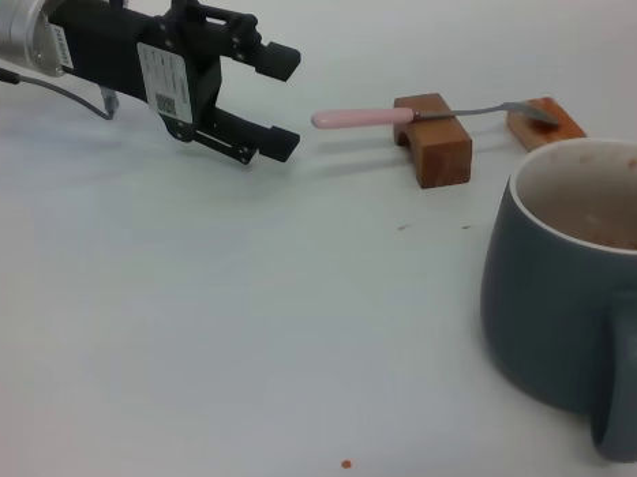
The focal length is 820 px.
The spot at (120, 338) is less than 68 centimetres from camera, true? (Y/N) Y
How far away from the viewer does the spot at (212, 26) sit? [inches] 16.8 inches
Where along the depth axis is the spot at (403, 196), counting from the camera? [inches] 18.7 inches
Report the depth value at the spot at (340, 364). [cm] 37.3 centimetres
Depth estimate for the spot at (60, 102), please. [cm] 58.4 centimetres
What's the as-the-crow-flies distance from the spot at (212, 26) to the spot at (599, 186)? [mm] 208 millimetres
